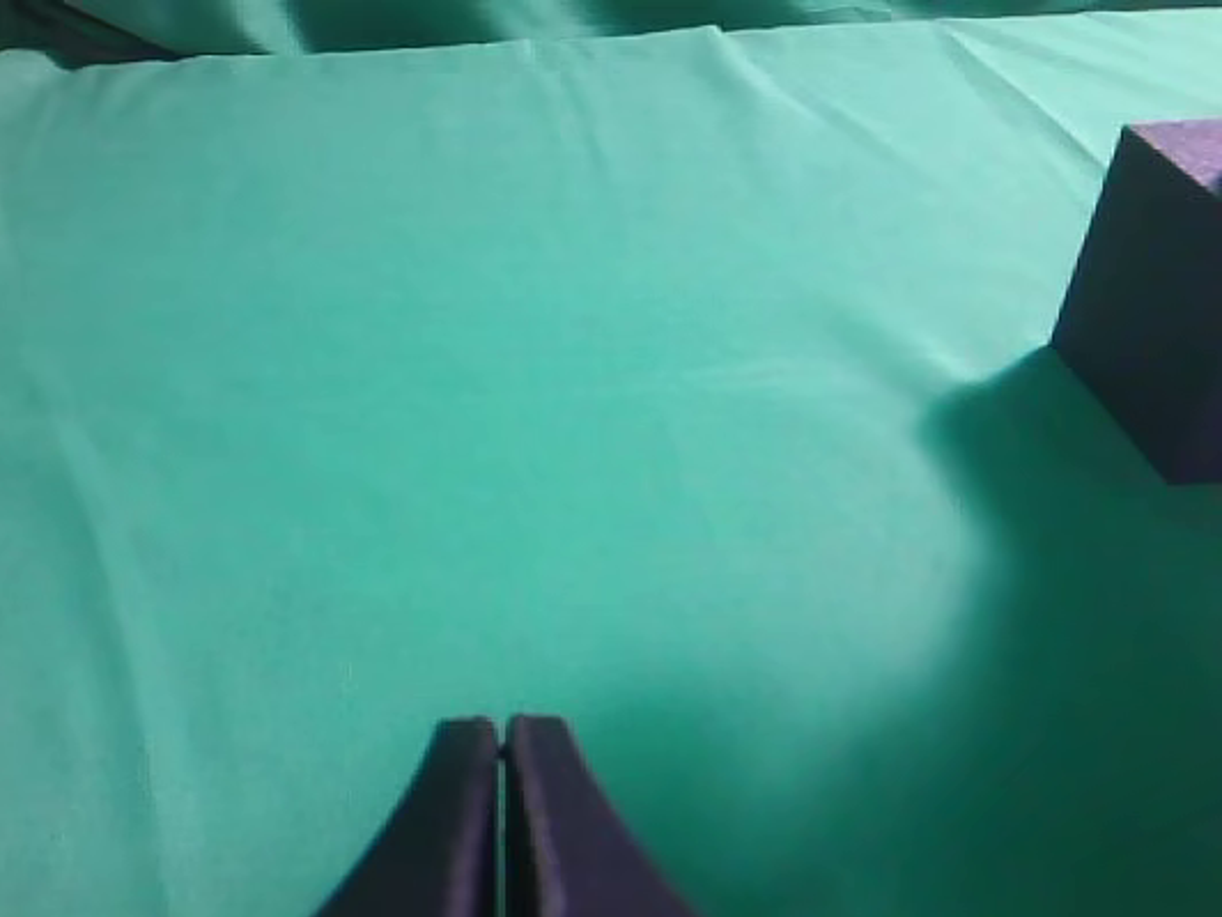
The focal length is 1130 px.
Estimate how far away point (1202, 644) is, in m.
0.28
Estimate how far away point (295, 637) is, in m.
0.31
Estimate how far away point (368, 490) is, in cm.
34.9
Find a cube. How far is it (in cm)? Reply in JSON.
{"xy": [1154, 302], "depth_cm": 31.8}
